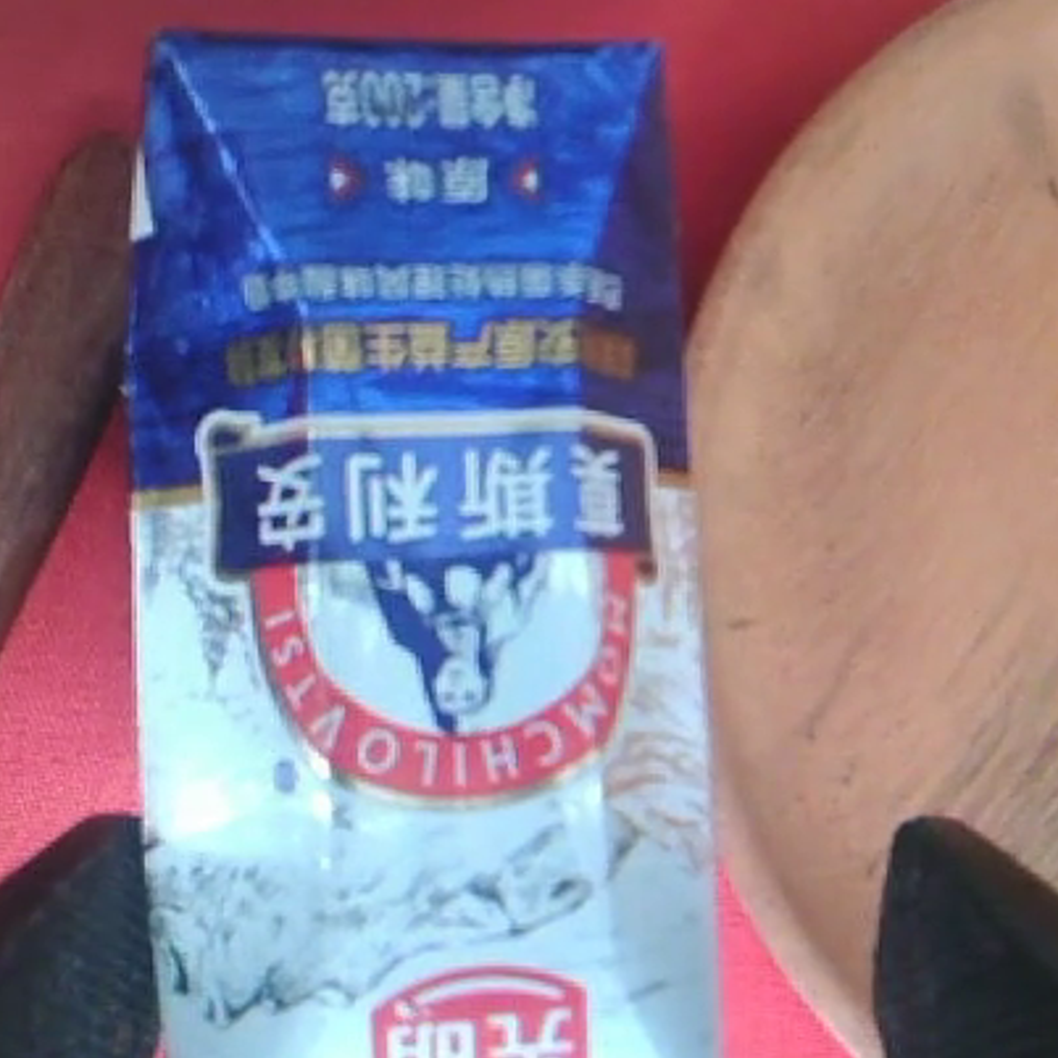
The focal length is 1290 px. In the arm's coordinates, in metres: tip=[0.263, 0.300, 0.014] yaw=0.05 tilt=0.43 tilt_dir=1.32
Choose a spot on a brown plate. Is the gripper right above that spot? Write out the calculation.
Brown plate: at (1030, 356)
Spot straight below the gripper: (534, 913)
Gap right in the picture ≈ 0.065 m
Gap up in the picture ≈ 0.061 m
Picture right, in the arm's axes = (cos(yaw), sin(yaw)) = (cos(0.05), sin(0.05)) = (0.999, 0.050)
Picture up, in the arm's axes = (-sin(yaw), cos(yaw)) = (-0.050, 0.999)
Move = gap right · picture right + gap up · picture up = 0.065 · (0.999, 0.050) + 0.061 · (-0.050, 0.999) = (0.062, 0.064) m
New position = tip + move = (0.263, 0.300) + (0.062, 0.064) = (0.325, 0.364) m
Length of the move = √(0.062² + 0.064²) = 0.089 m
Lined up (within 0.02 m)? 0.089 ≥ 0.02, so no
